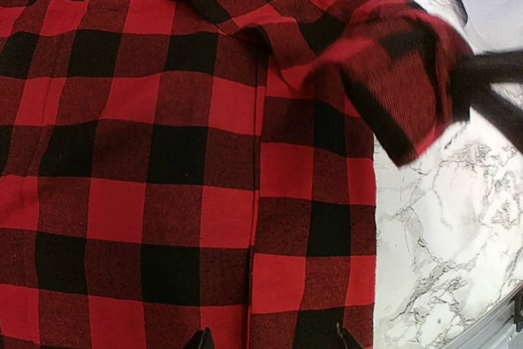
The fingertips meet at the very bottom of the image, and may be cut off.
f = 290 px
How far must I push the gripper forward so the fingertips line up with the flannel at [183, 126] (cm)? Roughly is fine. 13 cm
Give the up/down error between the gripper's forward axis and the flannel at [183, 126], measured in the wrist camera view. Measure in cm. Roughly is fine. up 5 cm
